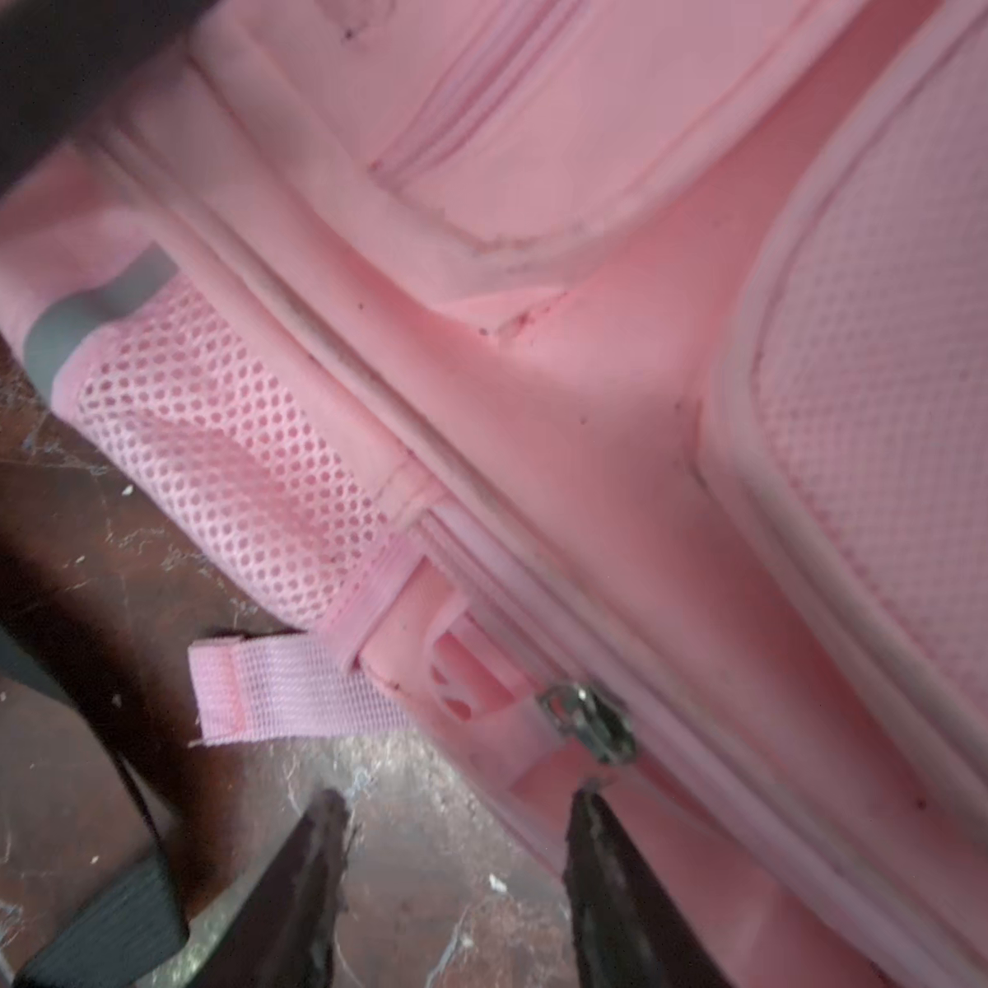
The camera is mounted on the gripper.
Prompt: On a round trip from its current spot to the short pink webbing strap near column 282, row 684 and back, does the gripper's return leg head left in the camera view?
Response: no

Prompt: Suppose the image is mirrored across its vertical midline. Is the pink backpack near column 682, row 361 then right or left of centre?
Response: left

